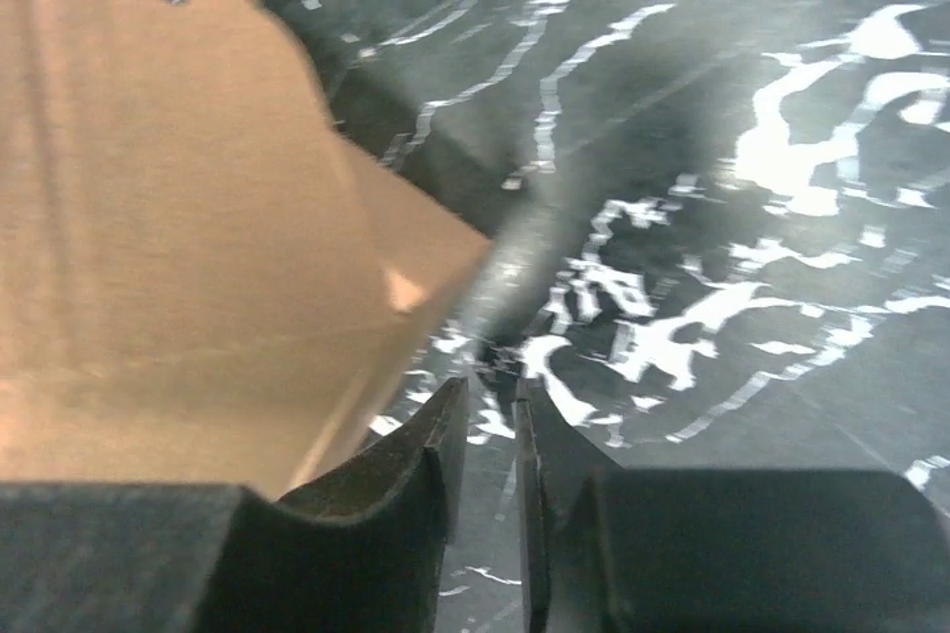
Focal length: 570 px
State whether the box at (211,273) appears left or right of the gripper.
left
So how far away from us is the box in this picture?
2.9 inches
